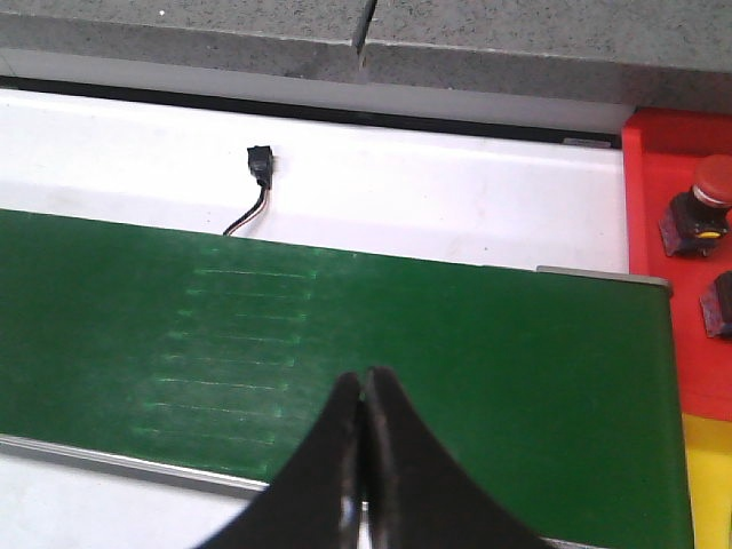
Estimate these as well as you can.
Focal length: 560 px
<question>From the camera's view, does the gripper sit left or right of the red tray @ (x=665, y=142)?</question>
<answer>Left.</answer>
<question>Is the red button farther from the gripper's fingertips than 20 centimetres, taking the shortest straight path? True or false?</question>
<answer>True.</answer>
